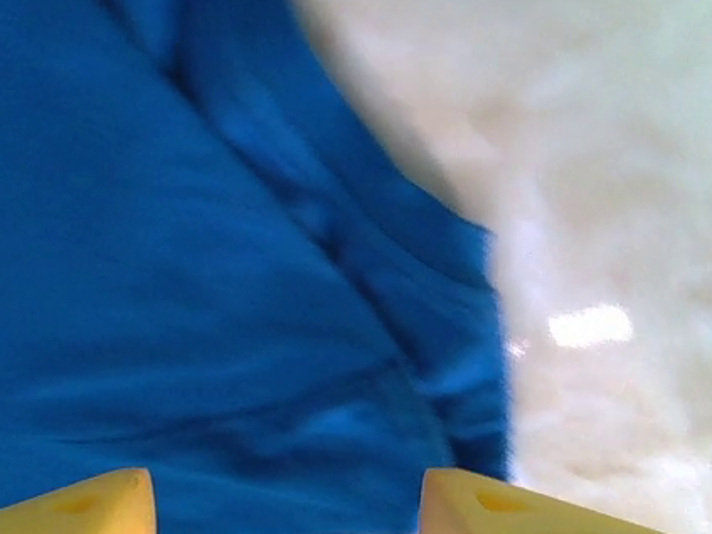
[request] what's the side-to-side gap from the fingers to the blue cloth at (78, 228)
Roughly is fine. Reply in plain English.
[reply] Best guess: 62 millimetres left.
[request] How much reach is still needed along the approach axis to get level with the blue cloth? Roughly is fine. Reply in plain English.
[reply] About 114 millimetres along the axis.
